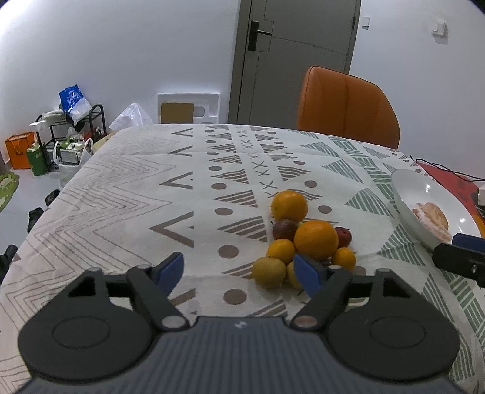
camera to the plate at 413,188 distance pls
Measure in cm.
Approximately 30.9 centimeters

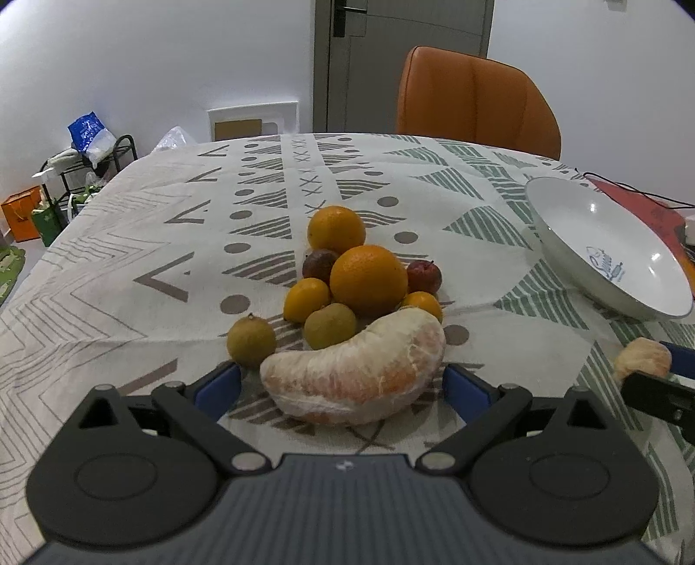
camera to the white plate at 602,246 distance pls
Measure in cm.
Approximately 25.9 centimeters

